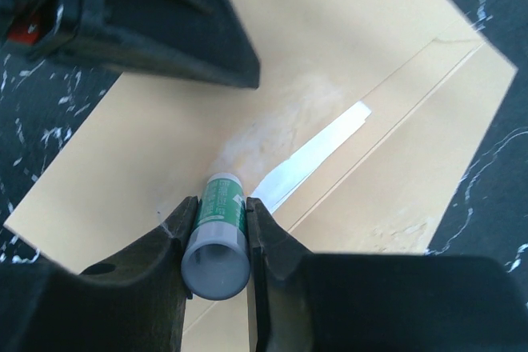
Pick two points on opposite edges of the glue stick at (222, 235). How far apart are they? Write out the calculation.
True span ~ 1.7 cm
Edge pixels: (189, 239), (245, 234)
Span in pixels = sqrt((245 - 189)**2 + (239 - 234)**2) = 56 px
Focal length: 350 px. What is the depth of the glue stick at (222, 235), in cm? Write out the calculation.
Distance = focal length * true span / span in pixels = 350 * 1.7 / 56 = 10.6 cm
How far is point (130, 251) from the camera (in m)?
0.09
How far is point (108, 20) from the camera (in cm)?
9.3
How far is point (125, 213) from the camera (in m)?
0.17
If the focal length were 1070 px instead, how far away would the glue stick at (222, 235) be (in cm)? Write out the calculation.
Distance = focal length * true span / span in pixels = 1070 * 1.7 / 56 = 32.5 cm
